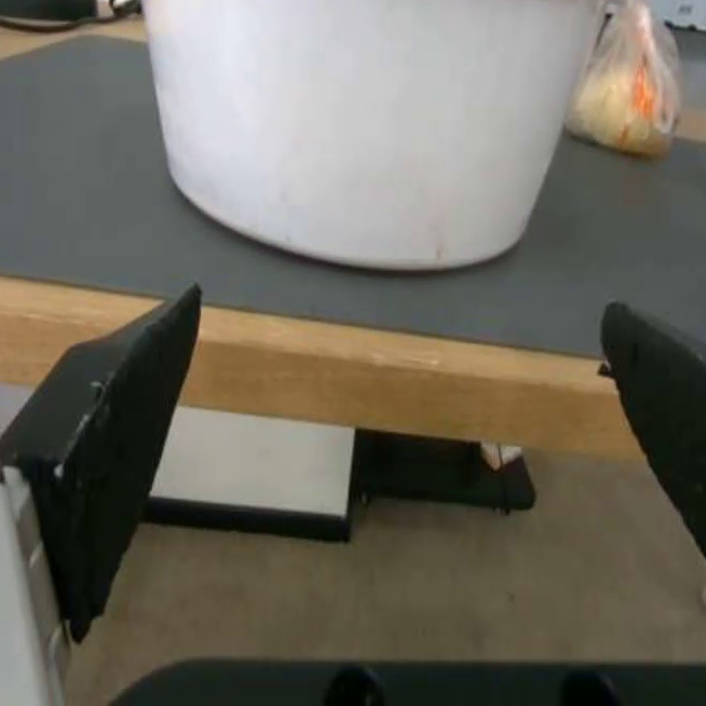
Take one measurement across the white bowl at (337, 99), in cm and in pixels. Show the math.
Actual size ≈ 17.2 cm
Opposite edges: (155, 99), (570, 99)
Size in pixels = 570 - 155 = 415 px
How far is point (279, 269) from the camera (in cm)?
20.4
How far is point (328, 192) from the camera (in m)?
0.19
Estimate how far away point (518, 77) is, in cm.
18.4
